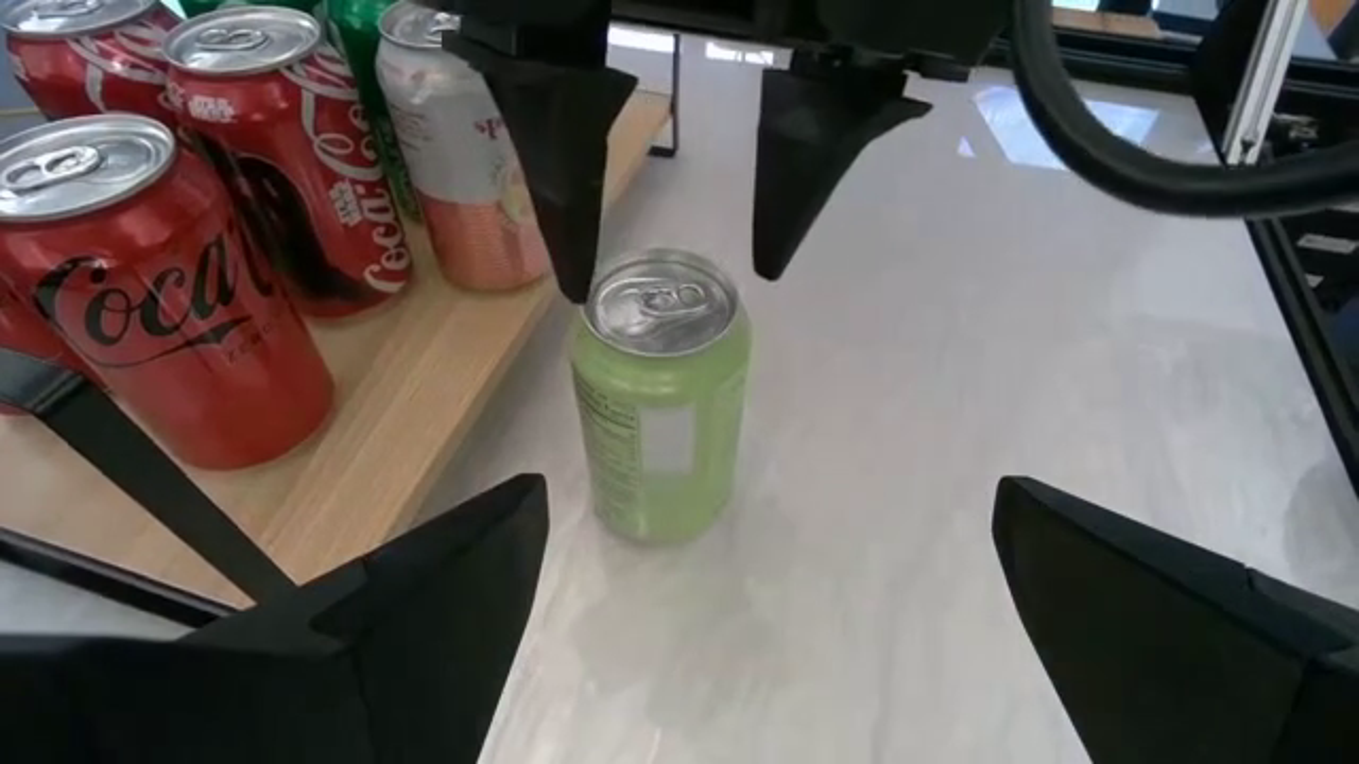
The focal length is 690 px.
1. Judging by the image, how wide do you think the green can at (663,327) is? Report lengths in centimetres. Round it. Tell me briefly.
Something like 6 centimeters.
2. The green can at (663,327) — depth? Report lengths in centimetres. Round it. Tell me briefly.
Estimated at 23 centimeters.
